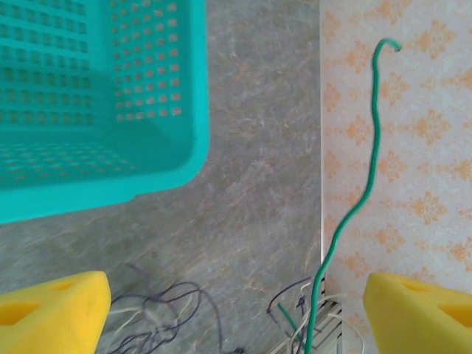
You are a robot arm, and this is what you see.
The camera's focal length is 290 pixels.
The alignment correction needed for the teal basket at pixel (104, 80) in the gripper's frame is 117 mm to the left and 38 mm up.
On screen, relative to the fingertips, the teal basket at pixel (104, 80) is higher.
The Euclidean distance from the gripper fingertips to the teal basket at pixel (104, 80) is 231 mm.
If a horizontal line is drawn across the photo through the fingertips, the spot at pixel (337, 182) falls above it.
